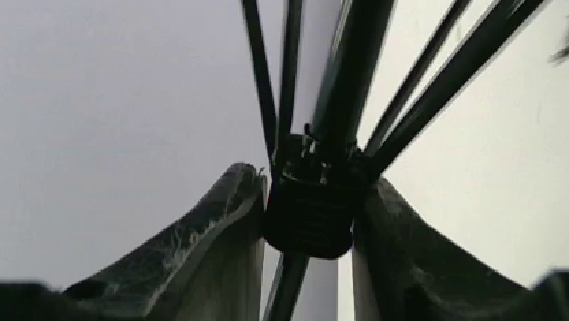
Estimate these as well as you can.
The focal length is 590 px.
> Quick one: depth of the surface at [163, 3]?
736 mm
> Looking at this photo, what's the depth of the black runner seen at [309, 201]?
121 mm
> Which one is less deep in the scene, the surface at [289, 205] or the surface at [43, 206]?
The surface at [289, 205]
> Compute the depth of the surface at [234, 17] in camera coordinates.
761 mm
> Estimate how far from the lens the surface at [71, 176] is.
696 mm
> I'm checking: the surface at [509, 157] further than 200 mm from the camera? Reply YES or NO.
YES
> Measure the surface at [289, 205] to the black runner seen at [309, 201], straight line.
4 mm
> How far away does the surface at [54, 11] sit from the point where this was shot?
699 mm
